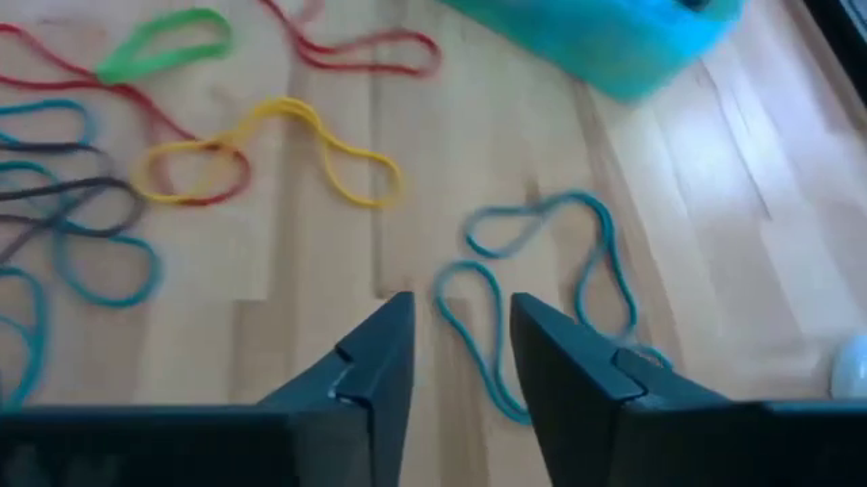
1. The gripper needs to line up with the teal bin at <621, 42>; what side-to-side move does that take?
Right: 3.7 in.
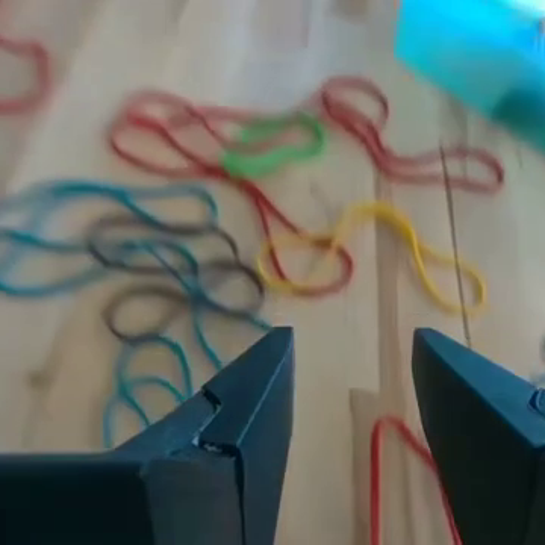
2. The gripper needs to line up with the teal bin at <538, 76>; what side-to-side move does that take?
Right: 4.7 in.
